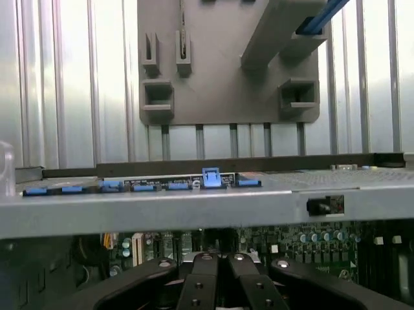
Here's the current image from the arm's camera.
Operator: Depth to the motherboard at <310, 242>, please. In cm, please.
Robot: 28.1 centimetres from the camera.
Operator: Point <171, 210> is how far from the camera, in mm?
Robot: That's 126 millimetres.
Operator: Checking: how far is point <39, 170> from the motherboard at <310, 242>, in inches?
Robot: ~12.1 inches
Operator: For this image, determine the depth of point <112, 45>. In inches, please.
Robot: Around 11.5 inches.
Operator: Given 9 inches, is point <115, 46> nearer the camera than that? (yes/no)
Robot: no
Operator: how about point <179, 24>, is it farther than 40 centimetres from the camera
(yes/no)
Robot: no
